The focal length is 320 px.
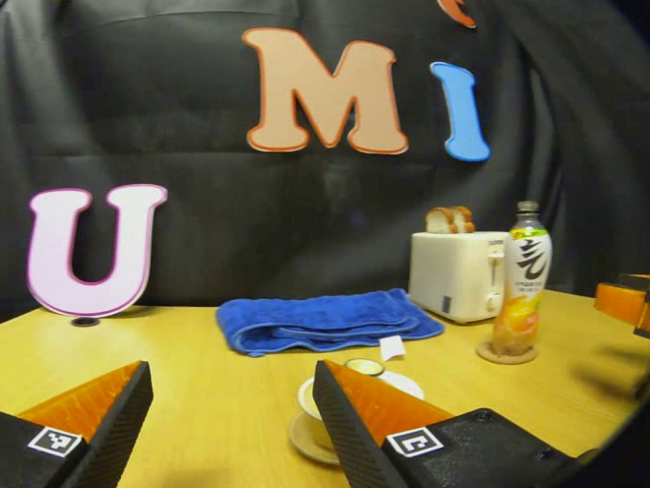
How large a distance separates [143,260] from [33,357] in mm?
291

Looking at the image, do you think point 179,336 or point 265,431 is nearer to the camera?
point 265,431

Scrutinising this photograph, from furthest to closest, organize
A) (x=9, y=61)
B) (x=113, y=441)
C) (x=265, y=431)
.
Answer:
1. (x=9, y=61)
2. (x=265, y=431)
3. (x=113, y=441)

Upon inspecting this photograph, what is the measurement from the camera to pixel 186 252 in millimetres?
559

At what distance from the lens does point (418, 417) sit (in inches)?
3.72

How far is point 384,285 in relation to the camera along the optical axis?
68.2 cm

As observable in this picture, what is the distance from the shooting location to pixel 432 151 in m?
0.685

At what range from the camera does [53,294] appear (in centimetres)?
39.0

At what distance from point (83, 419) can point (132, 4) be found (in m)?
0.860

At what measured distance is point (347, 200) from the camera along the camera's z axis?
0.633 metres

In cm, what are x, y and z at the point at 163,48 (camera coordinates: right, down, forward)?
(-29.8, -46.3, 46.7)

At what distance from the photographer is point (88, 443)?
56 mm

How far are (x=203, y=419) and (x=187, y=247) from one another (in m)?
0.417

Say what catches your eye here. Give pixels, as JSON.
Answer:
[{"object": "cup", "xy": [310, 401]}]

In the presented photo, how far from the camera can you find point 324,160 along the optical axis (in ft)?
1.985

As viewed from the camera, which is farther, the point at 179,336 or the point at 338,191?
the point at 338,191

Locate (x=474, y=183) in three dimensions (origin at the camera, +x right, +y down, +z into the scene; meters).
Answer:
(0.394, -0.162, 0.734)

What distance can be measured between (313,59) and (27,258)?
752mm
